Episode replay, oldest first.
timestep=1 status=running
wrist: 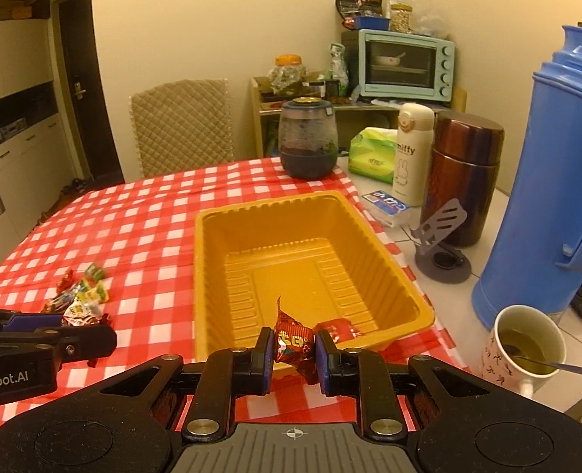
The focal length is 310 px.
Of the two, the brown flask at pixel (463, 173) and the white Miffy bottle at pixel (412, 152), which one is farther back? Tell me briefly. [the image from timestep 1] My answer is the white Miffy bottle.
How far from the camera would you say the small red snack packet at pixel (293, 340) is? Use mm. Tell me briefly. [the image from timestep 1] 128 mm from the camera.
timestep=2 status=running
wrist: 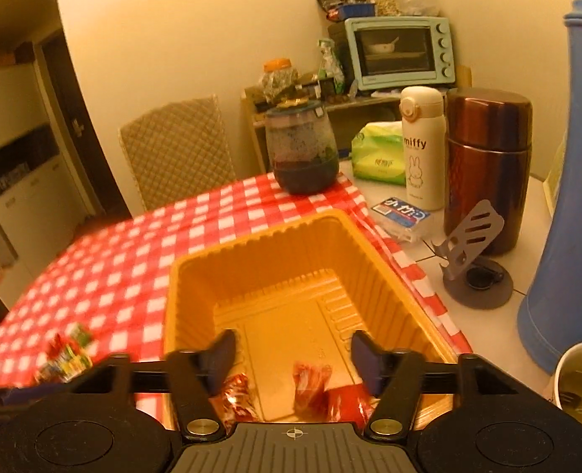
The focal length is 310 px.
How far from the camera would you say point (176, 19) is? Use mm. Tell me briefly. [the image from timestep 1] Point (176, 19) sits about 1110 mm away.
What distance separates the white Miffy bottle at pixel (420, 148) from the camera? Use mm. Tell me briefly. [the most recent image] I'd estimate 399 mm.
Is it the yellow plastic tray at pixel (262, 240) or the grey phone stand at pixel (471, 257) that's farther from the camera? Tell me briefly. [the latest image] The yellow plastic tray.
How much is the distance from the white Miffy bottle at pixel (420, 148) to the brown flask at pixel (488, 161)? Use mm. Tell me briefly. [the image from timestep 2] The distance is about 123 mm.
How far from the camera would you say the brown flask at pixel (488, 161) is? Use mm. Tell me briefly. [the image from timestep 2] The depth is 287 mm.
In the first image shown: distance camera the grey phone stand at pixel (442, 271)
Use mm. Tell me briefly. Its depth is about 397 mm.
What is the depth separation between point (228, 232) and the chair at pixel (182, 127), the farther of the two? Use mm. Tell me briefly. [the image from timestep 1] Around 755 mm deeper.
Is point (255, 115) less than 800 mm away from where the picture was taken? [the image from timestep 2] no
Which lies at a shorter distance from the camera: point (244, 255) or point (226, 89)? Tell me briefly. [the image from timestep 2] It's point (244, 255).
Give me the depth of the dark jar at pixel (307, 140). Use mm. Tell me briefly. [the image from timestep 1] Somewhere near 599 mm.
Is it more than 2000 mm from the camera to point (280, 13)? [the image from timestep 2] no
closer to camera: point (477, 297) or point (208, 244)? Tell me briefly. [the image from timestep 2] That's point (477, 297).
